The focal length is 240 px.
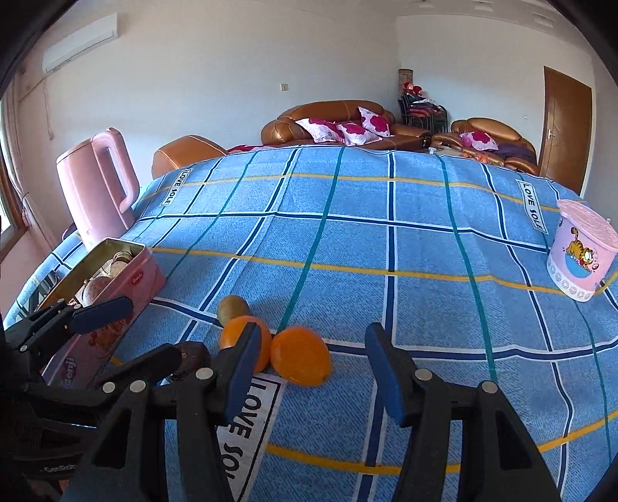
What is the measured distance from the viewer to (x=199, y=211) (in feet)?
1.11

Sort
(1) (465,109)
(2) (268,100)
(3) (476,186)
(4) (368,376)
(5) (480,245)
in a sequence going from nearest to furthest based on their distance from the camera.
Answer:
(4) (368,376)
(5) (480,245)
(3) (476,186)
(2) (268,100)
(1) (465,109)

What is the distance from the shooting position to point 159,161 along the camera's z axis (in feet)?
3.57

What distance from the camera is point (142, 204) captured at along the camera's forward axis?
418 millimetres

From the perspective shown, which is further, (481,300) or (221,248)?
(221,248)

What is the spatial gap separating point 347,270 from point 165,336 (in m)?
0.17

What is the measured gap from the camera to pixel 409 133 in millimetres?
2622

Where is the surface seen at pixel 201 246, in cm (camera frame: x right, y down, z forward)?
(-13.7, -2.4, 27.1)

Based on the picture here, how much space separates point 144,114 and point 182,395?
8.100 ft

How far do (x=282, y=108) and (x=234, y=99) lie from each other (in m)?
0.59

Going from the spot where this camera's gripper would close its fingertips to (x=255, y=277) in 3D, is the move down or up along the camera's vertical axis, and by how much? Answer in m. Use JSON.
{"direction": "up", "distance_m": 0.026}

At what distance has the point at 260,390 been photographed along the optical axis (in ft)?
0.45

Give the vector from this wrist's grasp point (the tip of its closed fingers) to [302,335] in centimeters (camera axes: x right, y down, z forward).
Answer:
(-0.7, 0.4, 0.5)

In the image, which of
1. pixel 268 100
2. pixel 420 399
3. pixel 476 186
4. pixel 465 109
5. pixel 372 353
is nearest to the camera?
pixel 420 399

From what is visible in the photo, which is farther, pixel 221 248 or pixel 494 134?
pixel 494 134

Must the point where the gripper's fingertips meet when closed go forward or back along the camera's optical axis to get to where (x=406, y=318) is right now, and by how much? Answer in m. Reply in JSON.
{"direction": "forward", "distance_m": 0.036}

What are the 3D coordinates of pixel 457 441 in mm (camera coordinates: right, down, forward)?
(83, 100, 88)

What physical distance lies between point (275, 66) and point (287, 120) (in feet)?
2.51

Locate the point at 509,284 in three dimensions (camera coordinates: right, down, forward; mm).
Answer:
(191, 18, 170)

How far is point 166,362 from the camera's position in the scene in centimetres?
10.1

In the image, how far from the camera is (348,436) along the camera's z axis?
0.352 ft

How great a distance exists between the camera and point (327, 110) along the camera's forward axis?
92.03 inches

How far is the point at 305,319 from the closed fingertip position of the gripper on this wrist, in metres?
0.05

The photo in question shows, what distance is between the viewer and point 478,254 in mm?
203

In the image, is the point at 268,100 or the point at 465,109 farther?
the point at 465,109

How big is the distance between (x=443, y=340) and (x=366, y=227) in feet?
0.49

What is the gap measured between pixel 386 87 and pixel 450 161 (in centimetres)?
397.3
